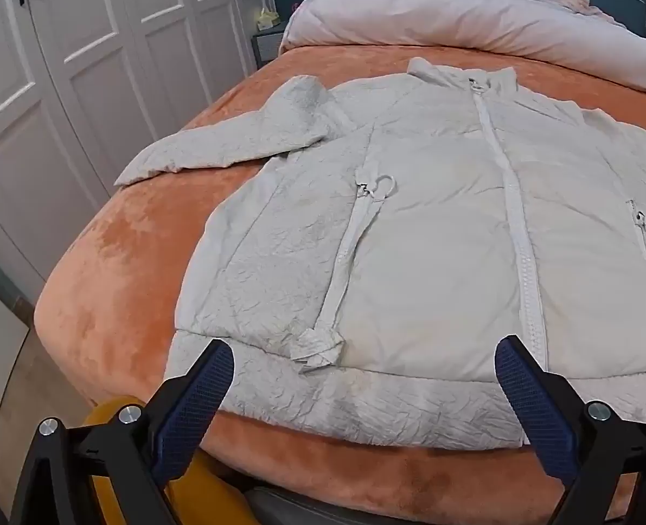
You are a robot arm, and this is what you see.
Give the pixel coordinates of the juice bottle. not in view
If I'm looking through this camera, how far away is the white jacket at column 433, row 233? 25.6 centimeters
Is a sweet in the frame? no
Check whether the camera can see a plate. no
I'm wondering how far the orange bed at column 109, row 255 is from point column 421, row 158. 39.9 centimeters
